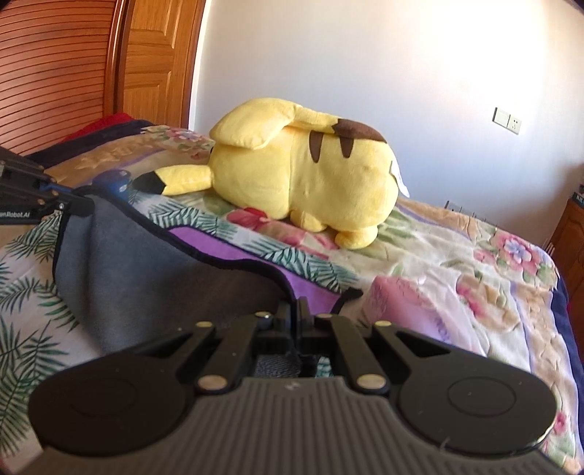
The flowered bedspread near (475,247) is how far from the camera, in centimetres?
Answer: 57.7 centimetres.
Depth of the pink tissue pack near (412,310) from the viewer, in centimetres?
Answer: 26.0 centimetres.
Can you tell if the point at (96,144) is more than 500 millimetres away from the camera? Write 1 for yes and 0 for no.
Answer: 1
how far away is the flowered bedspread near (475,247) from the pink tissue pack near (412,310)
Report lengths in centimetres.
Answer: 46.5 centimetres.
